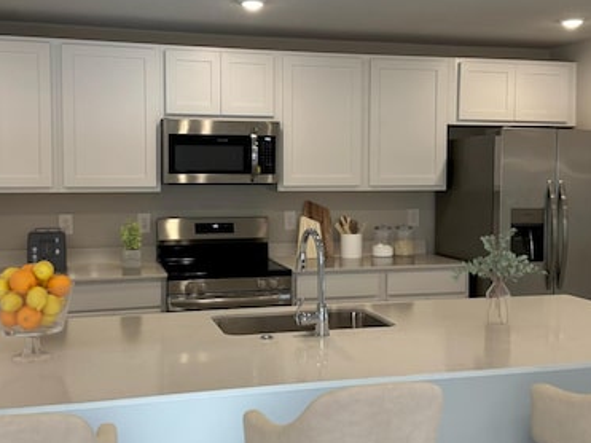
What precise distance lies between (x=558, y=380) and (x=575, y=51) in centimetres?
331

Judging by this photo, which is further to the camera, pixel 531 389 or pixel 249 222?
pixel 249 222

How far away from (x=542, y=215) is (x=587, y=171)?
16.6 inches

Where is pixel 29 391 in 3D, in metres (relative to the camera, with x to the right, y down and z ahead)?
(-0.72, 0.46, 2.01)

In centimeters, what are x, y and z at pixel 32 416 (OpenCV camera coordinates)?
(-57, 42, 160)

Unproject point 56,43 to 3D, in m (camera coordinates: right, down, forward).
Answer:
(-1.38, -1.03, 4.20)

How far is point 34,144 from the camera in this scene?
4.20 meters

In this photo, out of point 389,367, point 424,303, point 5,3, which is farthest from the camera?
point 5,3

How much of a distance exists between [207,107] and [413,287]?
5.64 ft

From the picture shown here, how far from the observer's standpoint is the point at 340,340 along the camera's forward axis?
2.61 meters

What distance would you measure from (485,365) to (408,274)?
2.41 meters

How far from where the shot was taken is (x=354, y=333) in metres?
2.71

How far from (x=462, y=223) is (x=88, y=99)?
251cm

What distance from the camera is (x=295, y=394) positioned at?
233cm

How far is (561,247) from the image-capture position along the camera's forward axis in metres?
4.53

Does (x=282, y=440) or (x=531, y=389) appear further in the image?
(x=531, y=389)

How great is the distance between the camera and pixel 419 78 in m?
4.87

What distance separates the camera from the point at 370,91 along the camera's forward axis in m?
4.79

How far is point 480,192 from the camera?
4.67 metres

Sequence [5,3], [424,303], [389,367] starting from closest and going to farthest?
[389,367], [424,303], [5,3]

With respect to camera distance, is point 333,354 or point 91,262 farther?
point 91,262

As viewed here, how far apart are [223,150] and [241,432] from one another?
246cm

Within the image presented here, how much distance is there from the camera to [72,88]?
13.9ft
